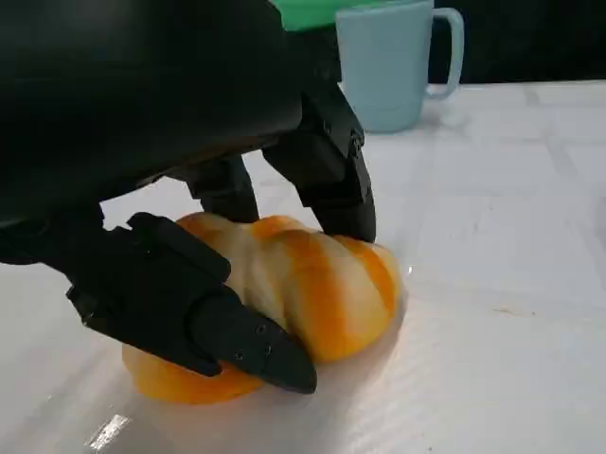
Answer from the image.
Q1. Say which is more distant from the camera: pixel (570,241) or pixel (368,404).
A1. pixel (570,241)

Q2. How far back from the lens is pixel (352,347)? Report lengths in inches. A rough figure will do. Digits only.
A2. 5

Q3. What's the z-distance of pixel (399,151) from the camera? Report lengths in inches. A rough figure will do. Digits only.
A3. 12

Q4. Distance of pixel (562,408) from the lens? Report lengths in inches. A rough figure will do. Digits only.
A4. 5

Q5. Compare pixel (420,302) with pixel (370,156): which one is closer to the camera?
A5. pixel (420,302)

